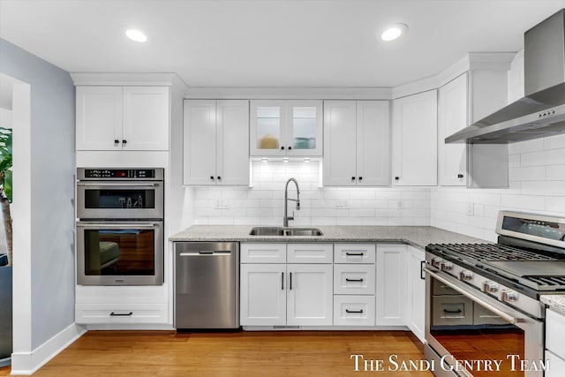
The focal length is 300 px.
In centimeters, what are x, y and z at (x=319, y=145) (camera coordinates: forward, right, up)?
(308, 37, 44)

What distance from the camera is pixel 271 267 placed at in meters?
2.73

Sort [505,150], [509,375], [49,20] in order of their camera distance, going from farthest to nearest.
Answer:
[505,150] → [49,20] → [509,375]

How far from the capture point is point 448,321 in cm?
198

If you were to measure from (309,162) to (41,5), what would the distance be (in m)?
2.44

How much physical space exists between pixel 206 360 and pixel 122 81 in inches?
96.6

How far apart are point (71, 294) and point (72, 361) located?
57cm

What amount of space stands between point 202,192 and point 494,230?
278 cm

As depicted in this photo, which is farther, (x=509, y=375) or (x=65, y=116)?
(x=65, y=116)

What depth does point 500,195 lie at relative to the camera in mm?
2426

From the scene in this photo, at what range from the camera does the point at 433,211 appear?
333cm

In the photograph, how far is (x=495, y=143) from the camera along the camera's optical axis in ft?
7.74

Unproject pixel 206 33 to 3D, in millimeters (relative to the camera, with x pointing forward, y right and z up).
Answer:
(1993, -500, 1012)

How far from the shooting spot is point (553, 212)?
6.51ft

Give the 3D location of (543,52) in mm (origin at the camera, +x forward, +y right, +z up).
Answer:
(1823, 1563, 815)

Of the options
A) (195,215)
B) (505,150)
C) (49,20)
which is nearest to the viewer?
(49,20)

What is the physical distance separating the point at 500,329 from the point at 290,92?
247 cm

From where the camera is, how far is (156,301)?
2.71 metres

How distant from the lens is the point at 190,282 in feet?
8.86

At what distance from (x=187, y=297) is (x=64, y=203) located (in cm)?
132

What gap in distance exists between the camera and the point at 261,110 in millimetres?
3084

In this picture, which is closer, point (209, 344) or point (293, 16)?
point (293, 16)

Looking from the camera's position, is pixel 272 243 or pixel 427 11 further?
pixel 272 243
